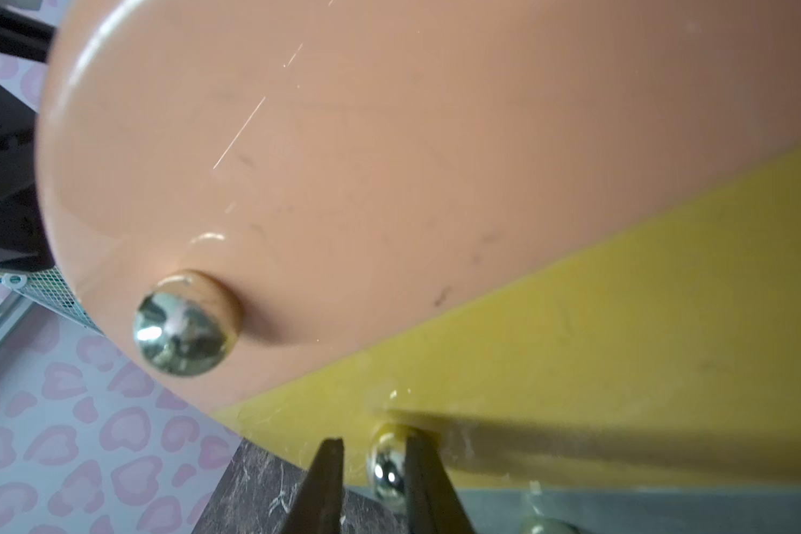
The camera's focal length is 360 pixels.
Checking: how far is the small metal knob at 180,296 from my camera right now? 7.1 cm.
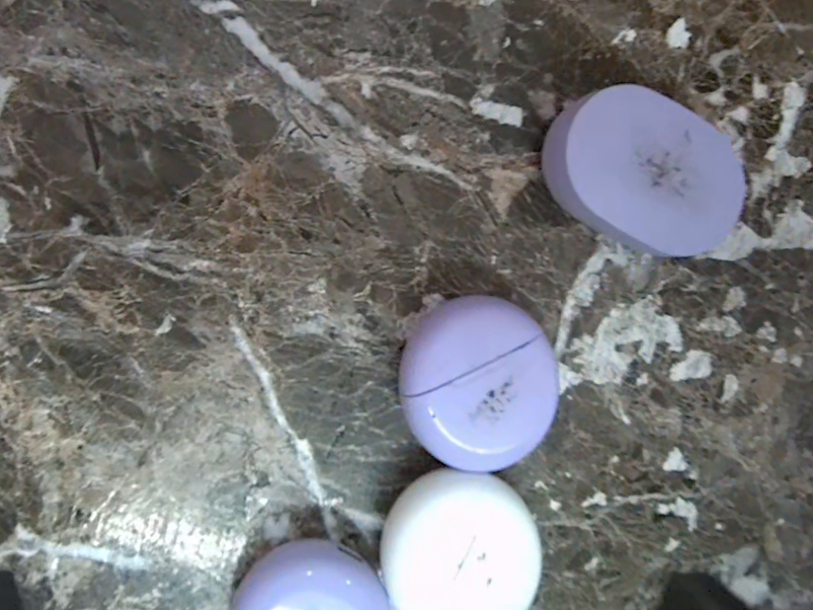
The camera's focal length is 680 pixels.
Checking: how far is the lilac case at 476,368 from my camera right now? 20.0 cm.
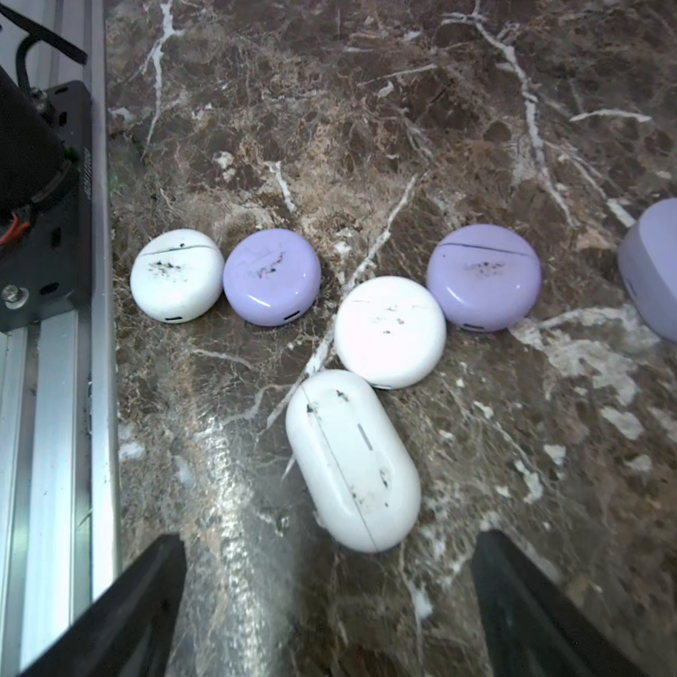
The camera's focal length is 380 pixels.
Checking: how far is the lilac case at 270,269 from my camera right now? 18.3 cm.
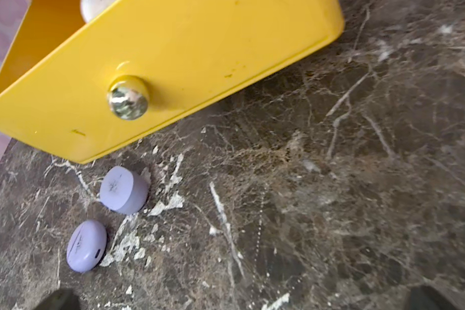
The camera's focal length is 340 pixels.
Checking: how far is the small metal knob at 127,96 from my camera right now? 18.1 cm.
